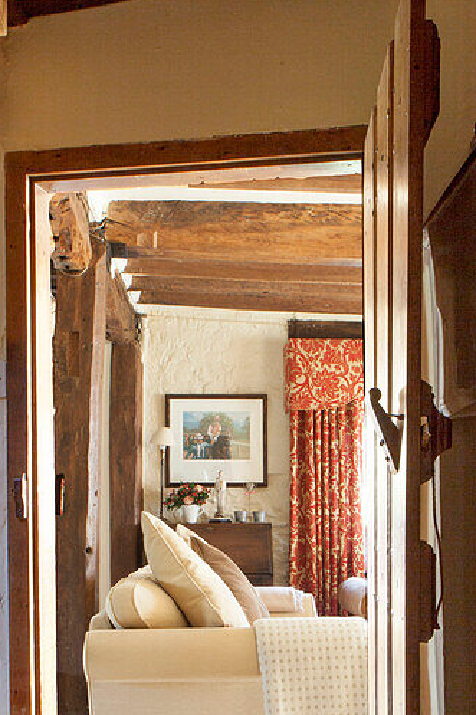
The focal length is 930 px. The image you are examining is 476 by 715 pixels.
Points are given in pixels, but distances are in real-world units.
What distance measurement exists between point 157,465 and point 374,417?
19.1 feet

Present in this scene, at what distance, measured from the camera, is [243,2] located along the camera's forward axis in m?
2.32

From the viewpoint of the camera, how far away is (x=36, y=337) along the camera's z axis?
234 cm

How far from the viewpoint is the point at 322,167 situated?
2.32 meters

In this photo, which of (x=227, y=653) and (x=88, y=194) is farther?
(x=88, y=194)

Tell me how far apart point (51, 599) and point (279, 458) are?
5.21 metres

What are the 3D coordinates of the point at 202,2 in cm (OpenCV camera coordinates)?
(-8, -82, 234)

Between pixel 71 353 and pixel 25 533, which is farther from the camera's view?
pixel 71 353

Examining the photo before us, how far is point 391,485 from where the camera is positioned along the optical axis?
5.28 ft

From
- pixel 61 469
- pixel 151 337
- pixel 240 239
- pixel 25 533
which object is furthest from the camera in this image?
pixel 151 337

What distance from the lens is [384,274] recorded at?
68.7 inches

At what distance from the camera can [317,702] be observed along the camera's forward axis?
3185 millimetres

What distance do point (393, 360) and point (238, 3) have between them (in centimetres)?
112

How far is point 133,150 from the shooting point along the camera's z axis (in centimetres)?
232

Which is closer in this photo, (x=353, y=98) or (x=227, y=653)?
(x=353, y=98)

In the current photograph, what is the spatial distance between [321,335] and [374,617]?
567 centimetres

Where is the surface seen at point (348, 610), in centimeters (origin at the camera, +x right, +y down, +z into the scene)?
(68, 155, 551)

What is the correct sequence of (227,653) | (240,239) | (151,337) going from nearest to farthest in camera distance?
(227,653), (240,239), (151,337)

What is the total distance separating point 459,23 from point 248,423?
5542mm

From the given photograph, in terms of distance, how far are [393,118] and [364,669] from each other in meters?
2.20

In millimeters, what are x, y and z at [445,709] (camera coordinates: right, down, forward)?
(399, 676, 1701)

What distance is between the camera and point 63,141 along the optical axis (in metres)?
2.36

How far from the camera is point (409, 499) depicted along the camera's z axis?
1.40 meters
